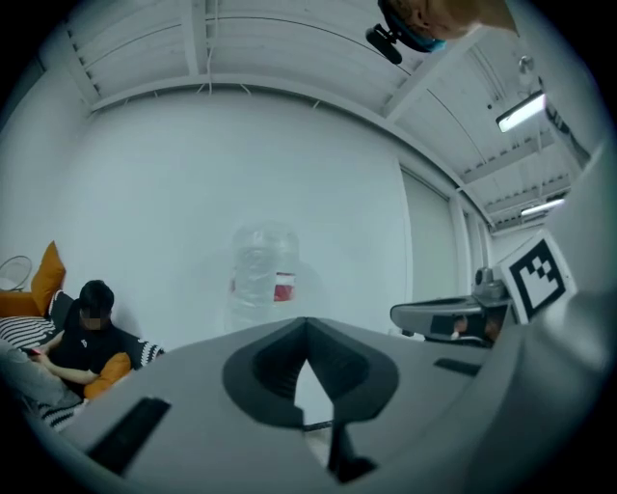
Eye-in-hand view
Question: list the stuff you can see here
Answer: gripper jaws, clear plastic bottle, seated person, orange cushions, striped fabric, black and white square marker, ceiling lights, white wall

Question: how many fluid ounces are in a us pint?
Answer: there are 16 us fluid ounces in a us pint.

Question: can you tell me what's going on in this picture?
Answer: a wide fisheye view from a gripper shows a big clear plastic bottle in front of a white wall, with someone in black sitting among cushions on the left.

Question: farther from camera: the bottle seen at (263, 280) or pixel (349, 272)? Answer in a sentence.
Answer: Checking the bottle seen at (263, 280) against pixel (349, 272), the farther from the camera turns out to be pixel (349, 272).

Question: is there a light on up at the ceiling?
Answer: yes, on the right side

